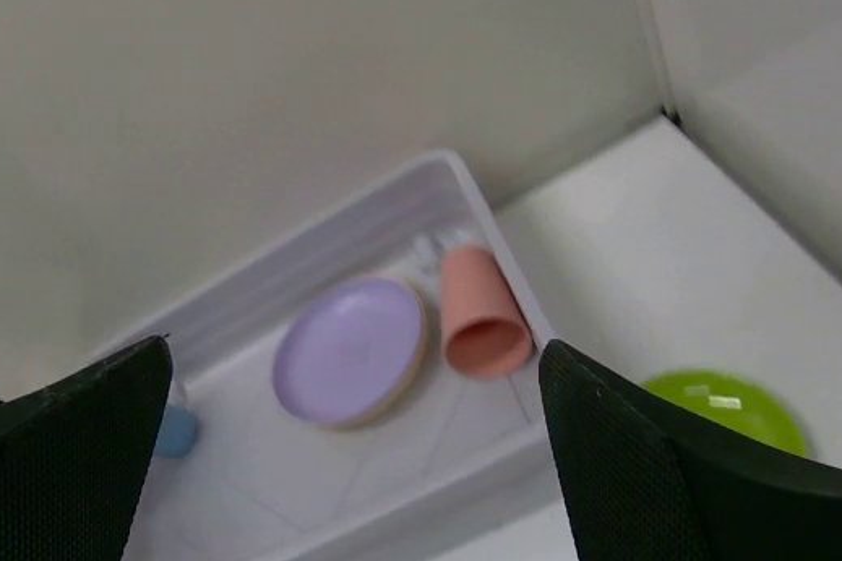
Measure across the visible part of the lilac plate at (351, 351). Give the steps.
Actual size ≈ 19.5 cm
Edge pixels: (296, 417), (407, 287)
Size in pixels = sqrt((407 - 296)^2 + (417 - 287)^2) = 171 px
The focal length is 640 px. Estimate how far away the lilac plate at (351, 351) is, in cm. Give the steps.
Depth = focal length * actual size / size in pixels = 640 * 19.5 / 171 = 73.0 cm
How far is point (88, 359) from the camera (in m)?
0.85
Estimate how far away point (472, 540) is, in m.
0.56
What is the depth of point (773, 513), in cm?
6.2
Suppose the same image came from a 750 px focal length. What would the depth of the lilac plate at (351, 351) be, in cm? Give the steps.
Depth = focal length * actual size / size in pixels = 750 * 19.5 / 171 = 85.5 cm
